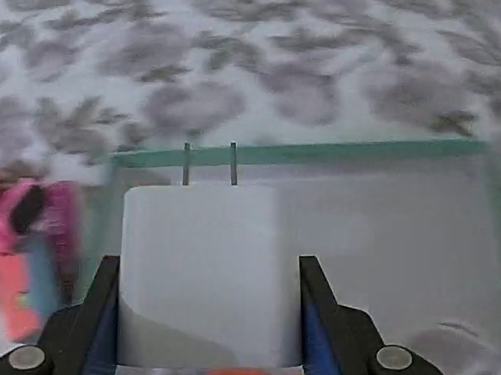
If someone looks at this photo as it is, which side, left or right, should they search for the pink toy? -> left
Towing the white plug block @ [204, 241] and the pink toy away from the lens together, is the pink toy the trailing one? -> no
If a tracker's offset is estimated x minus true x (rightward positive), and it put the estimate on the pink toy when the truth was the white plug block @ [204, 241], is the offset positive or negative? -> negative
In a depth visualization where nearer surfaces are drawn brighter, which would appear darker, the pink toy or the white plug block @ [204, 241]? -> the pink toy
